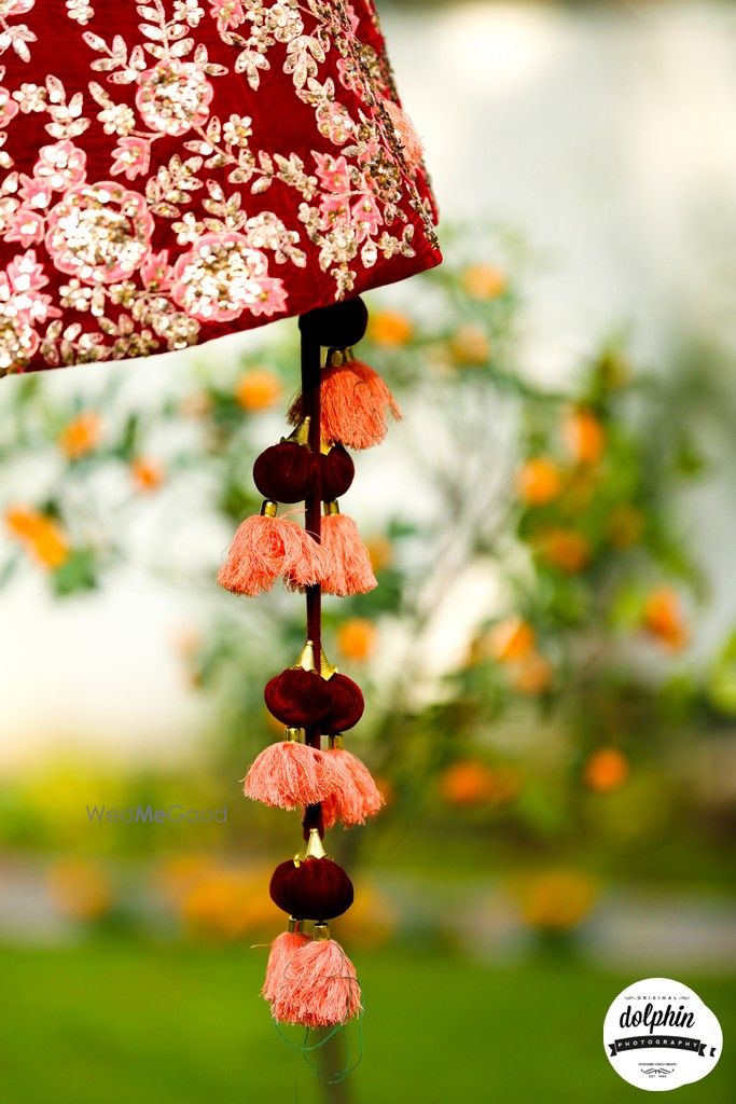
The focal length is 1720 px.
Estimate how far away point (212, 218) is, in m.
0.651
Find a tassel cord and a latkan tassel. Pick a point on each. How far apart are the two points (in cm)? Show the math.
Tassel cord: at (315, 524), depth ~ 73.9 cm
Latkan tassel: at (351, 403), depth ~ 74.9 cm
Offset in the image plane ~ 5.5 cm
Depth offset = 74.9 - 73.9 = 1.0 cm
Straight-line distance = sqrt(offset in the image plane**2 + depth offset**2) = sqrt(5.5**2 + 1.0**2) = 5.6 cm
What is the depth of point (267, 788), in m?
0.703
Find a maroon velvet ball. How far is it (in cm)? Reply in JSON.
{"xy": [311, 888], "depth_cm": 71.1}
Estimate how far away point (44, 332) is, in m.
0.643
